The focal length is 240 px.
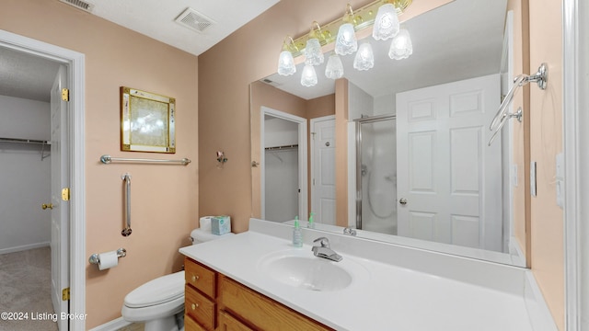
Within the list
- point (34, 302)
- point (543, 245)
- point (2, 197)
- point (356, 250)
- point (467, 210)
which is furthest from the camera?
point (2, 197)

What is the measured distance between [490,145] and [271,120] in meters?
1.23

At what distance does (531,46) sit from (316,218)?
1.14m

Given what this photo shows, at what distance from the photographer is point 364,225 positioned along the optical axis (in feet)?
3.98

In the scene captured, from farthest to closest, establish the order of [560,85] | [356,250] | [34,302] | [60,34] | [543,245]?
[34,302], [60,34], [356,250], [543,245], [560,85]

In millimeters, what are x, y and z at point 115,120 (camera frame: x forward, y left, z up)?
(1808, 1365, 340)

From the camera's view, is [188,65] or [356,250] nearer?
[356,250]

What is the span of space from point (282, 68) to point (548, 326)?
151 cm

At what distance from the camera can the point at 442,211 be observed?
1.00 metres

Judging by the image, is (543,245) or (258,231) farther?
(258,231)

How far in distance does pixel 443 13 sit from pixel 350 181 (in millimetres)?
846

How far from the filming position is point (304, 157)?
151cm

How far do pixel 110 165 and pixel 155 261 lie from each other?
870 millimetres

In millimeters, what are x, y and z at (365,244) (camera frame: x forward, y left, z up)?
(1150, -346, -382)

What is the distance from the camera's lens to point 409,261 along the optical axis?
101 cm

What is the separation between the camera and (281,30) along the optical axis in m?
1.61

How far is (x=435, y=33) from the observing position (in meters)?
1.03

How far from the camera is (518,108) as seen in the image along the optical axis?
0.79m

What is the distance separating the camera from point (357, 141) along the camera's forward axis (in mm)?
1235

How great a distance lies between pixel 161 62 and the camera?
2.07 metres

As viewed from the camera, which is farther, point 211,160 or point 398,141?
point 211,160

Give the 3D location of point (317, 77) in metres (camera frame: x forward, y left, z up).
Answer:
(1.42, -0.14, 0.53)

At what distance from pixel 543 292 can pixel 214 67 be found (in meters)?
2.36
